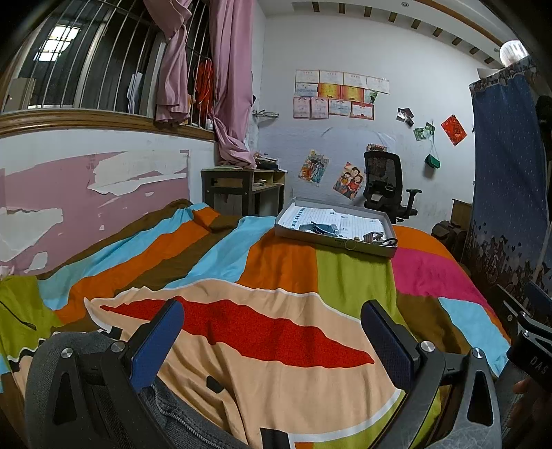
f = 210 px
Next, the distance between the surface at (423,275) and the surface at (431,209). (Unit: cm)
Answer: It comes to 228.3 cm.
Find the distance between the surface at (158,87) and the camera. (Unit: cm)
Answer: It's roughly 78.1 cm from the lens.
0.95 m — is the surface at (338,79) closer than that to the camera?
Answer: no
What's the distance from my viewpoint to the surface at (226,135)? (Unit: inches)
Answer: Roughly 58.9 in from the viewpoint.
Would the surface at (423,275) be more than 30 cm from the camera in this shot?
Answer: yes
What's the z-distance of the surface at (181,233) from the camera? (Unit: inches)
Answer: Its depth is about 35.7 in.
